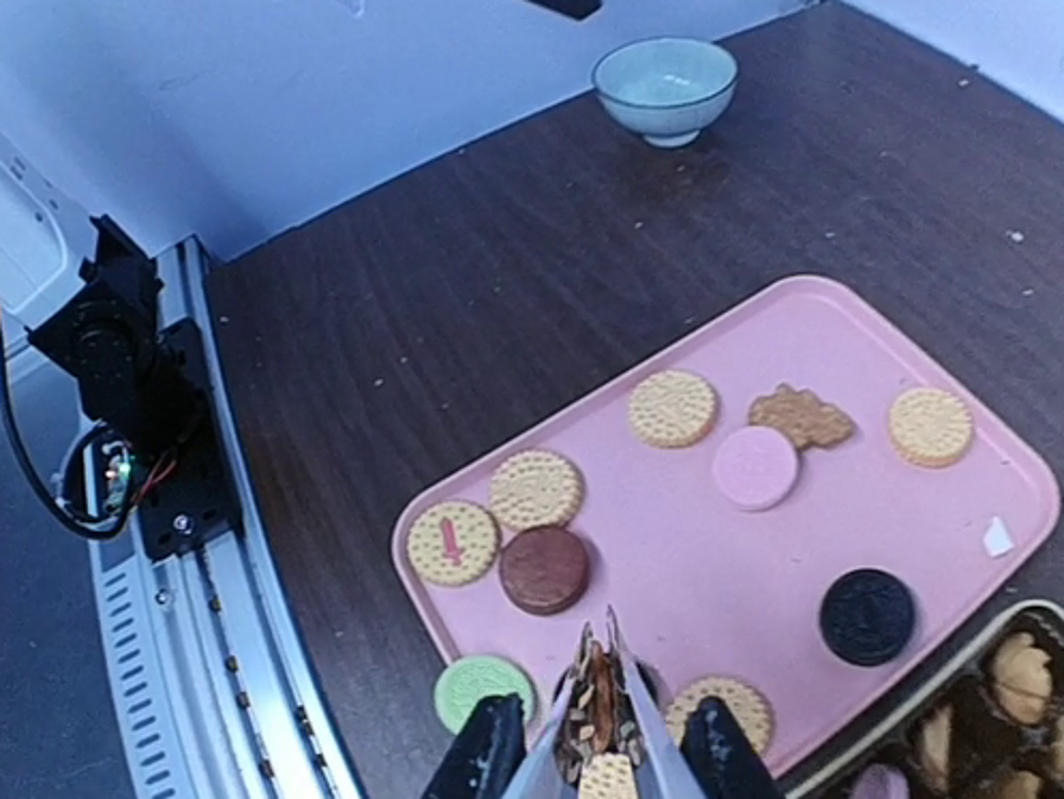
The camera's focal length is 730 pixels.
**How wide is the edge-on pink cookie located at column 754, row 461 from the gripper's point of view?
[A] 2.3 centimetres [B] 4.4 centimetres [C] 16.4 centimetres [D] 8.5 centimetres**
B

